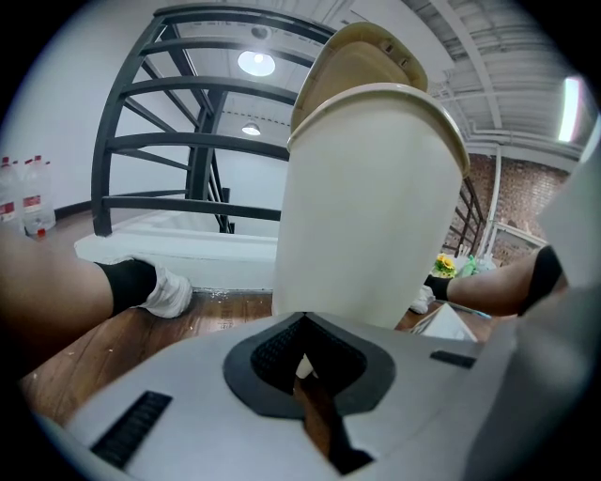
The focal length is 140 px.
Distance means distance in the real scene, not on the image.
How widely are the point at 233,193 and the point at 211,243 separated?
3356 mm

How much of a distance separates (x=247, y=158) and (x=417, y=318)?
4000mm

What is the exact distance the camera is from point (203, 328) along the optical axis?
0.726 ft

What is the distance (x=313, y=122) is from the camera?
0.133 meters

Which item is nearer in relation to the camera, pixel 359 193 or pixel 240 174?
pixel 359 193

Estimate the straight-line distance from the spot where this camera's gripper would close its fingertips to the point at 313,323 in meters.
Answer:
0.018

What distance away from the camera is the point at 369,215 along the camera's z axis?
0.109 metres

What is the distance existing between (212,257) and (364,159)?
13.83 inches

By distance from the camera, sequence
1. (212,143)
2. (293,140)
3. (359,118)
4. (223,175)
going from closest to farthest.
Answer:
(359,118), (293,140), (212,143), (223,175)

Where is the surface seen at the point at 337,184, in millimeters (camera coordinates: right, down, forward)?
(32, -51, 121)

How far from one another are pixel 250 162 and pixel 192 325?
3778mm

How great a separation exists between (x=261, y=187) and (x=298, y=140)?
3.549 metres

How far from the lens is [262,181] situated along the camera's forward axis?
130.95 inches

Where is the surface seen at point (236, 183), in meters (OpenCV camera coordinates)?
(-1.605, -1.402, 3.143)

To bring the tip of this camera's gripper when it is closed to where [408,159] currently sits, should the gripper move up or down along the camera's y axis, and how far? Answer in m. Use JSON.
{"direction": "up", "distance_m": 0.125}

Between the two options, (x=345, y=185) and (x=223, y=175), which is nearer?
(x=345, y=185)

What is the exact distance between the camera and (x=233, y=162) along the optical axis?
119.59 inches

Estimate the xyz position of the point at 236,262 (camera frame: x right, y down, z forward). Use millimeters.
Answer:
(-161, 53, 326)

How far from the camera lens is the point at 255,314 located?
0.292 m

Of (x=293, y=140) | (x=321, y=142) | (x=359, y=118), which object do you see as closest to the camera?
(x=359, y=118)

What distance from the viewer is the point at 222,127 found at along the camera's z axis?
3118 mm

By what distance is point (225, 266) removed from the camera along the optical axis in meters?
0.319

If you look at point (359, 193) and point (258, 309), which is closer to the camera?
point (359, 193)

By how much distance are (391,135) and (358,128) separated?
40mm

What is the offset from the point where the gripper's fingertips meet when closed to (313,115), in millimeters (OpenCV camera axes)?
(5, -195, 18)

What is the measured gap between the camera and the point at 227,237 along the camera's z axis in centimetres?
46.2

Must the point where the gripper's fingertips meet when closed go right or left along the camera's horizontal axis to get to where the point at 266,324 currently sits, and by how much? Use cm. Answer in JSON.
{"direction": "left", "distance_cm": 3.2}
